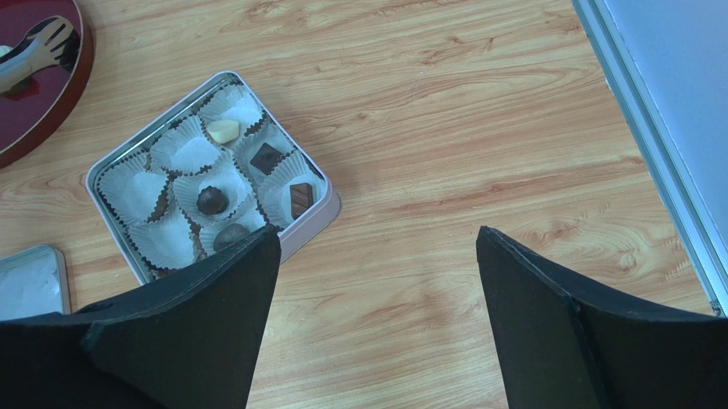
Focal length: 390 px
Input: With sorted(objs, key=lambda o: -o.x), would the white paper cup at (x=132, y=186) appear after or before a detection at the image's centre column?
Output: after
Input: Which direction, left or right, do you sweep the white paper cup to get it closer to the gripper, as the camera sees it?
Output: right
